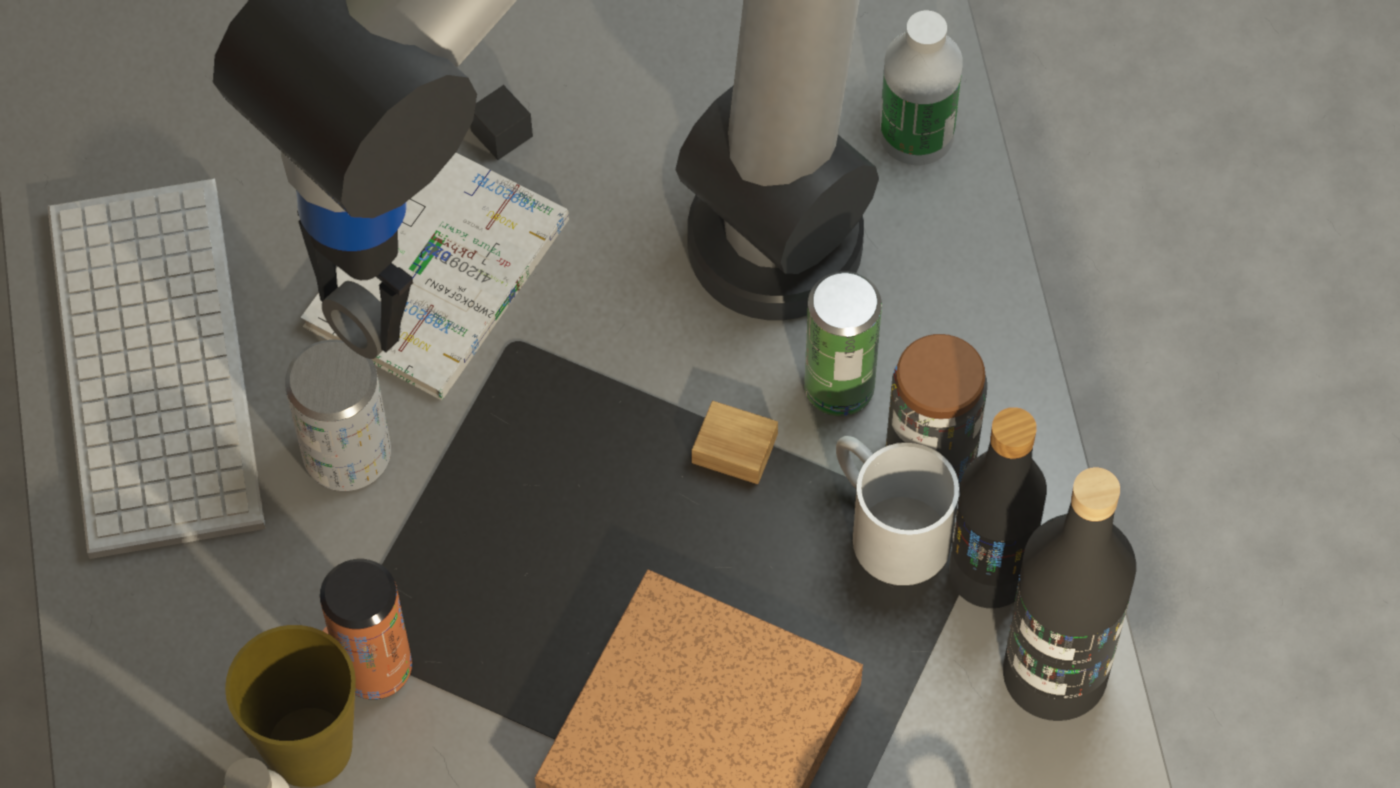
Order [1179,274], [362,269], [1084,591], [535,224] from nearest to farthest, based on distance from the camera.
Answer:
1. [362,269]
2. [1084,591]
3. [535,224]
4. [1179,274]

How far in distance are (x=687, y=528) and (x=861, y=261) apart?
264 mm

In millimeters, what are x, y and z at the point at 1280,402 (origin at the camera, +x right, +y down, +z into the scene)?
(558, 8, 3220)

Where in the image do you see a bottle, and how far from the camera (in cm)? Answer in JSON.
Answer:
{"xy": [1070, 604], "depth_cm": 222.9}

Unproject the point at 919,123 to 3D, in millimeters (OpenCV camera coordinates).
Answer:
(168, -207, 2561)

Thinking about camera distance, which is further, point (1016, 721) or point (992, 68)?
point (992, 68)

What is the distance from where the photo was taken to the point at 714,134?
2454 mm

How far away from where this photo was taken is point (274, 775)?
7.432 ft

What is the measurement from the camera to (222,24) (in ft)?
8.794

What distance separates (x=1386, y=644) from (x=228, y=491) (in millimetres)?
1180

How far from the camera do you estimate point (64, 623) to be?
2.439m

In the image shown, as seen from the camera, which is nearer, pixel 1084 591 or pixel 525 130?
pixel 1084 591

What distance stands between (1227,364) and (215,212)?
1106 mm

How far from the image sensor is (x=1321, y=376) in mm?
3233

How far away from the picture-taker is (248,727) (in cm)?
232.5

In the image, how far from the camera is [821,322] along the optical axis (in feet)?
7.873

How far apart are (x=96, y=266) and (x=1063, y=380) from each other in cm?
74.0

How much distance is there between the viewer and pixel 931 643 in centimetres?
242.5
